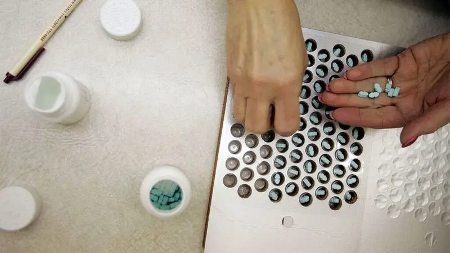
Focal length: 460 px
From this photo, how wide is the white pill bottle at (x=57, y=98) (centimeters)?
about 4.6 centimeters

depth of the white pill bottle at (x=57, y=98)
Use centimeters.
about 43.1 centimeters

